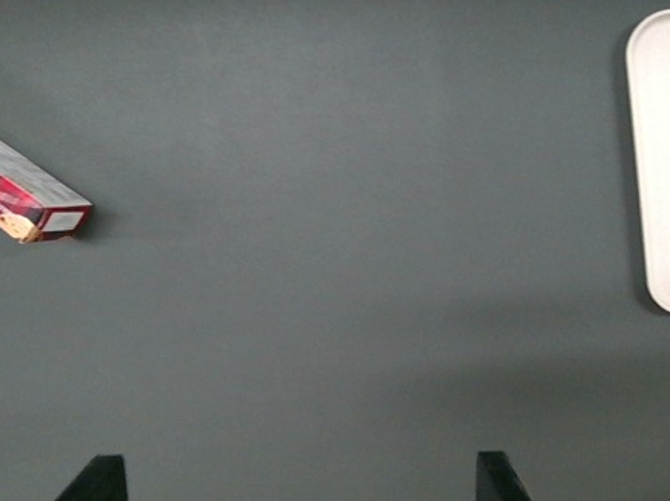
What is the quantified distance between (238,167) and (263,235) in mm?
66

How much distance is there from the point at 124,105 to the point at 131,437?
32.5 centimetres

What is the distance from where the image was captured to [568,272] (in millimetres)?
543

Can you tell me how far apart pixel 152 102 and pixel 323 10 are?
0.176m

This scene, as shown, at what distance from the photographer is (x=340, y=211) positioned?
0.551 metres

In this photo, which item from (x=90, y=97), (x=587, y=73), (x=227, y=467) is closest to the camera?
(x=587, y=73)

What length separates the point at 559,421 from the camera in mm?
563

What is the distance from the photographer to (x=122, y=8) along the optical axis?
0.541 m

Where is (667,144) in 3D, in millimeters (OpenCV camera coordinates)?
(291, -93, 520)

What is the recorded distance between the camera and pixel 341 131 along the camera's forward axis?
54.1 cm

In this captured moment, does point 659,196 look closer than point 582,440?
Yes

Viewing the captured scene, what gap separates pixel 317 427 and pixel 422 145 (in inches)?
11.32

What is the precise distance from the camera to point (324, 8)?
0.528 m

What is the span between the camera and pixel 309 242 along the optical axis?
557mm

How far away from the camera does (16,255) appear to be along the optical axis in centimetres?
58.1

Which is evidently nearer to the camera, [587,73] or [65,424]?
[587,73]

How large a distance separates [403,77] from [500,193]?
0.442 ft

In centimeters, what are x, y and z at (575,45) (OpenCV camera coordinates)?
(20.7, -17.7, 51.6)

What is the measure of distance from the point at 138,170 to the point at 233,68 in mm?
130

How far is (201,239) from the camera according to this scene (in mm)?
564

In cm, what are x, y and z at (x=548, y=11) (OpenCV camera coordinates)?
(18.3, -20.5, 51.4)

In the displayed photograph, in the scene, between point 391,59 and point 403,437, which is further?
point 403,437

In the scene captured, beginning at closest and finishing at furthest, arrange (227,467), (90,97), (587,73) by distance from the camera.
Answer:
(587,73) < (90,97) < (227,467)
